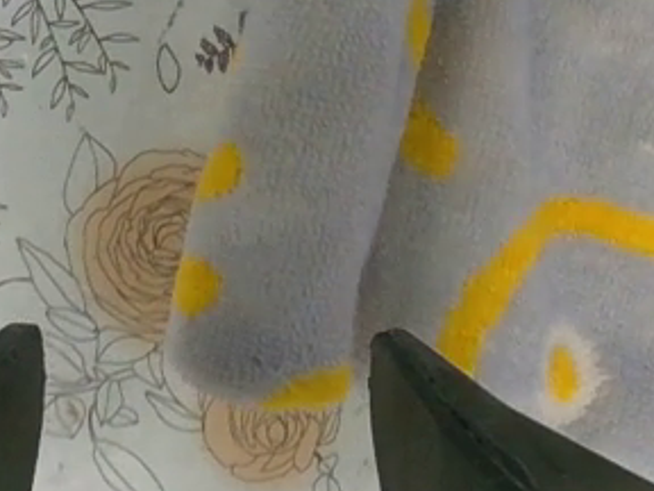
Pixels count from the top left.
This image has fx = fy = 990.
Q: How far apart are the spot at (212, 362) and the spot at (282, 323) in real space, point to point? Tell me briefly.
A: Around 1.4 cm.
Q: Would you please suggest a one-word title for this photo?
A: Softness
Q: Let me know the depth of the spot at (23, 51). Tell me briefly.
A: About 18.7 cm.
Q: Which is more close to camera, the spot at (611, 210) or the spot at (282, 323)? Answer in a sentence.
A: It's the spot at (282, 323).
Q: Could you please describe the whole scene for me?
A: A soft grey cloth with yellow markings lies folded on a pale surface printed with line-drawn flowers and leaves. Two dark gripper fingers reach in from the bottom of the view, one at the left edge and one nearer the middle.
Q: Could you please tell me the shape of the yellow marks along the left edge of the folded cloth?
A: They are rounded, dot-like spots.
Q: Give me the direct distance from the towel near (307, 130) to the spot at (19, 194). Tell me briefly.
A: Looks like 6.1 cm.
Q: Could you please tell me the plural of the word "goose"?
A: Geese
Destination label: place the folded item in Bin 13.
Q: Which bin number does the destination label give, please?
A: Bin 13
